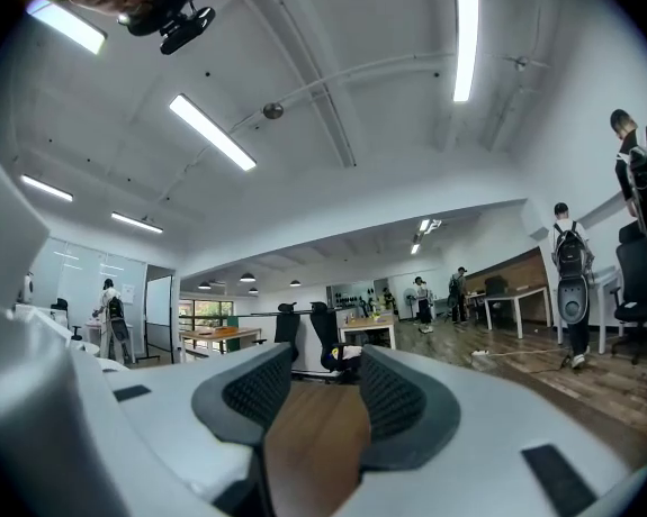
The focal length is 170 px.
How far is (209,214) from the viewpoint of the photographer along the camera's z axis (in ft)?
13.315

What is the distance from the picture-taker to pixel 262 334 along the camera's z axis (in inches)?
103.71

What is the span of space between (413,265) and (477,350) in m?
2.968

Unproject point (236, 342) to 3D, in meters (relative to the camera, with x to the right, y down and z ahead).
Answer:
(-1.628, 1.556, 2.784)

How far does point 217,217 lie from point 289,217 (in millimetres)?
2346

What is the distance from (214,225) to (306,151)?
3.048 metres

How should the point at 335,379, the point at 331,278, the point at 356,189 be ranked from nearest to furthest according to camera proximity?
1. the point at 335,379
2. the point at 356,189
3. the point at 331,278

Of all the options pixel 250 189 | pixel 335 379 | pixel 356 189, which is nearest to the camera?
pixel 335 379

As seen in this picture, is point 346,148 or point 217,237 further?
point 217,237

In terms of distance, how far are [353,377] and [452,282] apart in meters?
4.414

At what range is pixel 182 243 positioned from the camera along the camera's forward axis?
438.5 centimetres

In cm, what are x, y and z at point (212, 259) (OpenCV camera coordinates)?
(-272.6, 0.2, 374.7)

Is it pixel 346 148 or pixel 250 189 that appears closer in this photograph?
pixel 346 148

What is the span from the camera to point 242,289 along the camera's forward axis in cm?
516.1

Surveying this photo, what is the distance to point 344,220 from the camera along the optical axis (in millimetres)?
2634

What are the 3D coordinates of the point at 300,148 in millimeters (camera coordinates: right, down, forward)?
(-385, -1844, 2568)

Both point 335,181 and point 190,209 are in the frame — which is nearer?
point 335,181

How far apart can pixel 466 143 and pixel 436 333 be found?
4.276 meters

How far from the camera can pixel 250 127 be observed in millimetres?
2072

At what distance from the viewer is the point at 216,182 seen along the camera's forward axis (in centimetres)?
305.7

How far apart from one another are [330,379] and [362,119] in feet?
12.163

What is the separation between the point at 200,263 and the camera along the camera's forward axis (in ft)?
12.867

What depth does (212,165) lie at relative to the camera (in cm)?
262.3
